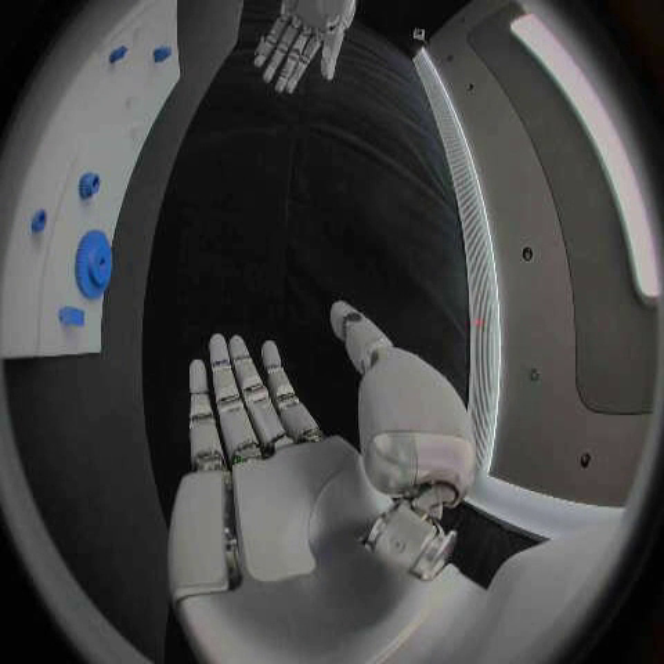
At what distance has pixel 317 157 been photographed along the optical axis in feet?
2.196

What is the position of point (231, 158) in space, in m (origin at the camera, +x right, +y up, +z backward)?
(-0.367, 0.536, -0.550)

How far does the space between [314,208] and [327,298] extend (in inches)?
11.11

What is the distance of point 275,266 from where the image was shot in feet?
1.869

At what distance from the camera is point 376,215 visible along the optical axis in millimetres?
714

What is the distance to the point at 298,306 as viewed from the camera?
0.576 meters

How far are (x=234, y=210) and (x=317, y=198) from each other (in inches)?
12.06

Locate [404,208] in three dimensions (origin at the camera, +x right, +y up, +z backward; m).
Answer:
(0.372, 0.470, -0.772)

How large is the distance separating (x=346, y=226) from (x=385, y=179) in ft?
1.163

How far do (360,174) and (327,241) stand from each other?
13.91 inches

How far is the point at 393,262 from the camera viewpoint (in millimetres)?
709

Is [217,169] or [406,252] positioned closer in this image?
[217,169]

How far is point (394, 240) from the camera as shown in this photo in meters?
0.726

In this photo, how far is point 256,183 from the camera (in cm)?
57.6

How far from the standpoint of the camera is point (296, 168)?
633 millimetres

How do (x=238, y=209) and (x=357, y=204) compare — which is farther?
(x=357, y=204)

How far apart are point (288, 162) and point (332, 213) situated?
25.8 cm

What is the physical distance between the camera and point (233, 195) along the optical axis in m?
0.543

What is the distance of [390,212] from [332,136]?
414mm

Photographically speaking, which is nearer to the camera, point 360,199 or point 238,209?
point 238,209

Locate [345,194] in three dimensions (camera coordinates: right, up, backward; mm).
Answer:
(76, 447, -682)
